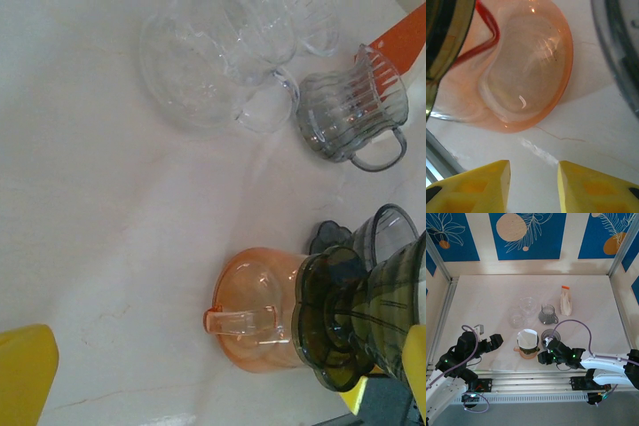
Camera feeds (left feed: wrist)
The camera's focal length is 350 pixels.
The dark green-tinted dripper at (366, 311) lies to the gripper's right.
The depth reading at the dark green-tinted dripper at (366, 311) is 20.0 centimetres.
